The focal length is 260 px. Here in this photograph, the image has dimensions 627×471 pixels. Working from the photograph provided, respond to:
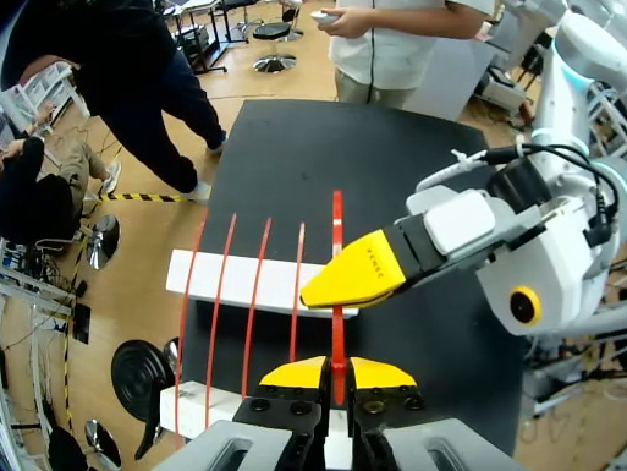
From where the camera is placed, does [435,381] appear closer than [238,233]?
Yes

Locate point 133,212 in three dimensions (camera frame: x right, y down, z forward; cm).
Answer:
(-118.4, -16.3, 139.8)

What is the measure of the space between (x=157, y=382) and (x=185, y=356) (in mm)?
513

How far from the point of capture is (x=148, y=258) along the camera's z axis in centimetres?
128.5

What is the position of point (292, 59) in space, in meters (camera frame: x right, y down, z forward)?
(-0.229, -1.576, 1.933)

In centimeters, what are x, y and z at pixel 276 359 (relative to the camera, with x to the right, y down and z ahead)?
(-6.6, 20.6, 39.8)

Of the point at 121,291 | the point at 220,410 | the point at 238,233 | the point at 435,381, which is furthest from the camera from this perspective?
the point at 121,291

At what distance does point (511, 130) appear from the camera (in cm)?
170.7

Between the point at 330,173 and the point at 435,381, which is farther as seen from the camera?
the point at 330,173

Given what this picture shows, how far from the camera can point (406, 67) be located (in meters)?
0.610

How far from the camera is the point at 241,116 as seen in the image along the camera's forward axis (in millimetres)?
603

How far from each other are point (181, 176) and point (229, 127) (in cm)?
61.6

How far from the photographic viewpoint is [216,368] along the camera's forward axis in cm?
38.8

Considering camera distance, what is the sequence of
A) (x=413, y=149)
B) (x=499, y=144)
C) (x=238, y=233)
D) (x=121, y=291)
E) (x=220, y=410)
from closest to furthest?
(x=220, y=410)
(x=238, y=233)
(x=413, y=149)
(x=121, y=291)
(x=499, y=144)

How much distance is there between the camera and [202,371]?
15.15 inches

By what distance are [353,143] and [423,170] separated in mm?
171

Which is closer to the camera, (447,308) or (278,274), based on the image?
(278,274)

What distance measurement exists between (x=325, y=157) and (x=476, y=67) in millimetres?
1201

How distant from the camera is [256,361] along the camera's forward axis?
394 millimetres

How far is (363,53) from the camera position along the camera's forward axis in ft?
1.963

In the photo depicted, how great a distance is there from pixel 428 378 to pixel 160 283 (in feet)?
4.441

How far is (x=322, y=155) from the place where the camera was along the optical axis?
54.9 centimetres

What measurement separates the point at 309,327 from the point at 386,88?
2.333 ft
